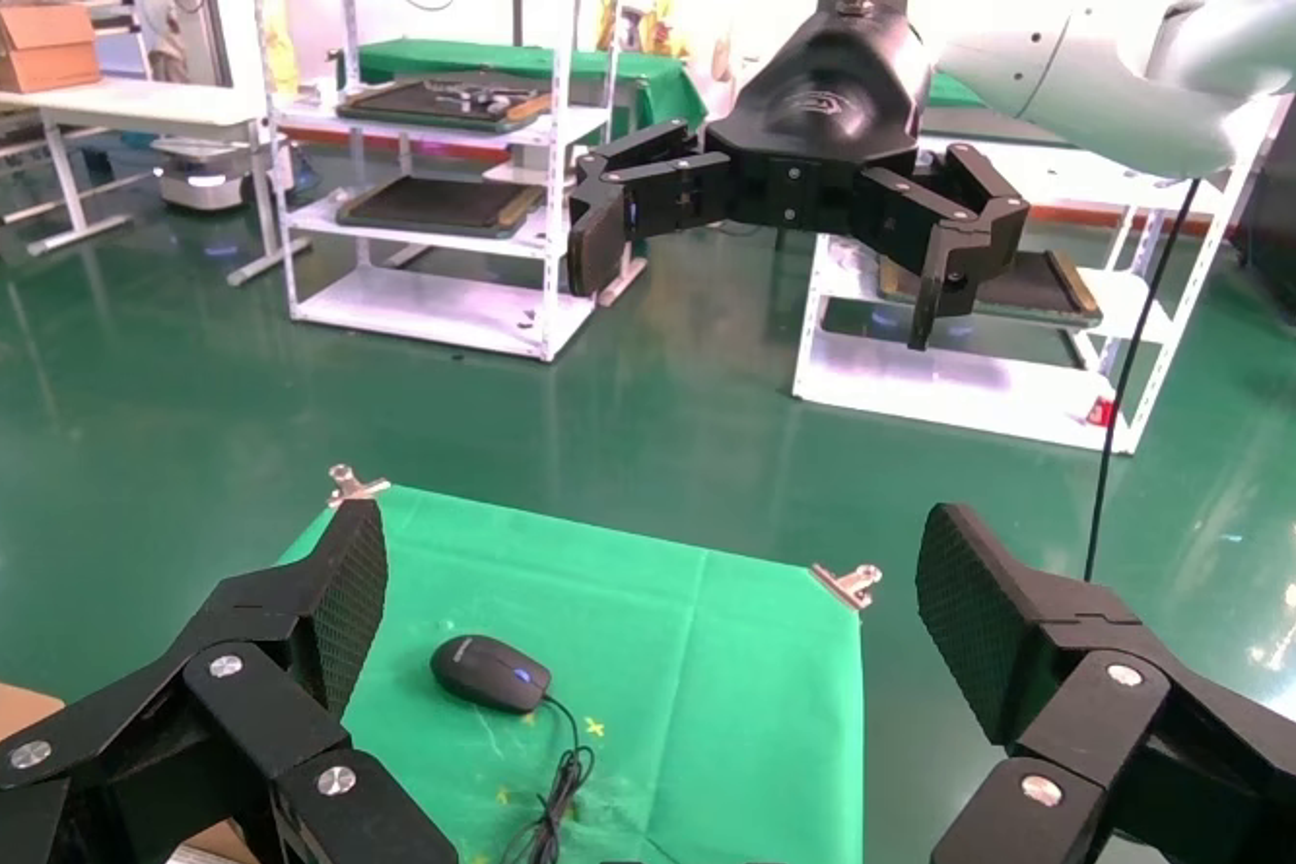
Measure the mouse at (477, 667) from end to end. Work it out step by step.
True size ≈ 9.8 cm
Endpoints: (438, 648), (541, 700)
Size in the image = √((541 − 438)² + (700 − 648)²) = 115 px
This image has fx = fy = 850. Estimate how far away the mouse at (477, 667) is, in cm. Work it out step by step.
Depth = focal length × true size / size in the image = 850 × 9.8 / 115 = 72.4 cm
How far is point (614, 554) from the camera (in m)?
0.896
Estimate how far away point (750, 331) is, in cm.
302.3
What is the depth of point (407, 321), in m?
2.894
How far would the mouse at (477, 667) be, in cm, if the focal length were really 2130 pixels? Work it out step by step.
Depth = focal length × true size / size in the image = 2130 × 9.8 / 115 = 181.5 cm
